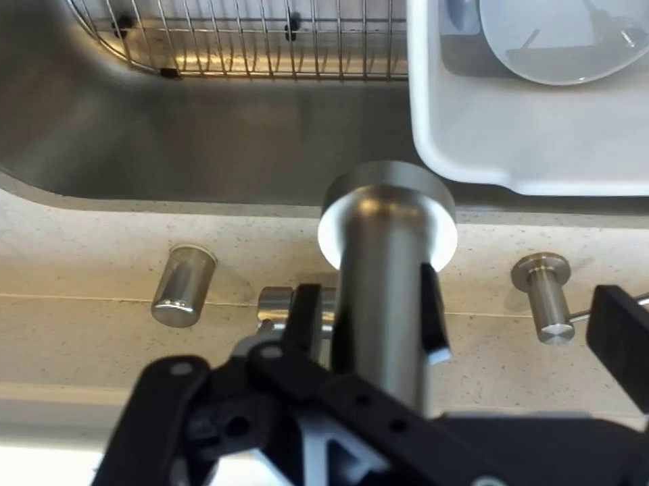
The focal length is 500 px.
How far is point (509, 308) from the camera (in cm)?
49.7
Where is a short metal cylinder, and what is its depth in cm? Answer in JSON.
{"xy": [190, 265], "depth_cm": 45.2}
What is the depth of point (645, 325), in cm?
12.9
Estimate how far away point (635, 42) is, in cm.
45.5
